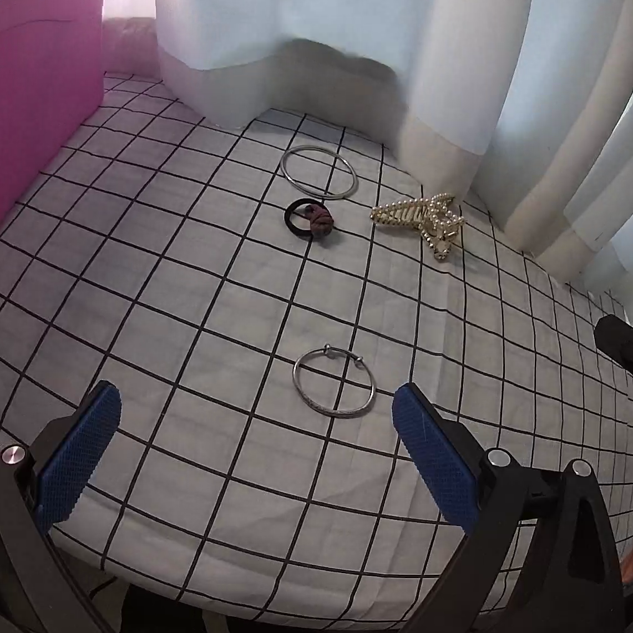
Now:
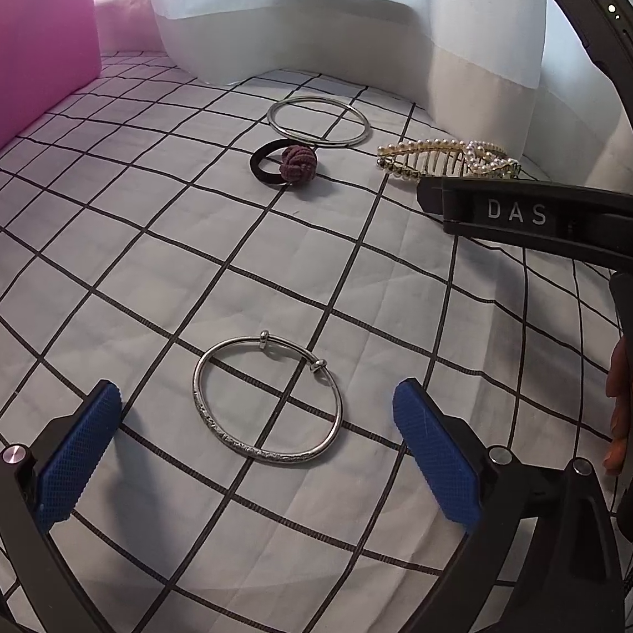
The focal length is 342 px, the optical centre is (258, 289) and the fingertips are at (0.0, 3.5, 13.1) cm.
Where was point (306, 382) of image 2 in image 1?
[351, 372]
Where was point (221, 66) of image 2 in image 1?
[231, 113]
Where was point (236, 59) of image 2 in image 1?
[243, 106]
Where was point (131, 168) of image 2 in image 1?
[188, 220]
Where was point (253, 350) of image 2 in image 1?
[321, 356]
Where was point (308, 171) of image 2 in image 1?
[329, 229]
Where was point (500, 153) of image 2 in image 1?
[450, 200]
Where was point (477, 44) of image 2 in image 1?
[446, 121]
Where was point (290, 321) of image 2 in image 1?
[337, 335]
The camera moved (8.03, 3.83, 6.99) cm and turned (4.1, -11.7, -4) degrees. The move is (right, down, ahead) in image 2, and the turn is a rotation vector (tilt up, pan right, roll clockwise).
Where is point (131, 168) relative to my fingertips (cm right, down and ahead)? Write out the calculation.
Same point in image 1: (188, 220)
Lens distortion: too large to triangulate
Depth by eye: about 19.0 cm
Right of the camera: about -7.7 cm
Down from the camera: about -7.4 cm
Offset = (right, down, depth) - fingertips = (-7.7, -7.4, 19.0) - (0.0, 3.5, 13.1) = (-7.7, -10.9, 5.9) cm
If I closed now, would that point be between the fingertips? no
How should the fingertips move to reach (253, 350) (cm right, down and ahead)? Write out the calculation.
Same point in image 1: (321, 356)
Lens distortion: small
Without the rotation = (321, 356) rotated by (-4.1, 11.7, 4) degrees = (393, 394)
Parallax in x = 393 - 253 = 140 px
Pixels from centre = 393 - 258 = 135 px
Depth = (focal length * move right - pixels from centre * move ahead) / parallax = (342 * 8.03 - 135 * 6.99) / 140 = (2746.26 - 943.65) / 140 = 1802.61 / 140 = 12.9 cm
Right of the camera = (x - centre x) * depth / focal length = (253 - 258) * 12.9 / 342 = -0.2 cm
Down from the camera = (y - centre y) * depth / focal length = (350 - 289) * 12.9 / 342 = 2.3 cm
Offset = (right, down, depth) - fingertips = (-0.2, 2.3, 12.9) - (0.0, 3.5, 13.1) = (-0.2, -1.2, -0.2) cm
If I closed now, would that point be between the fingertips? maybe
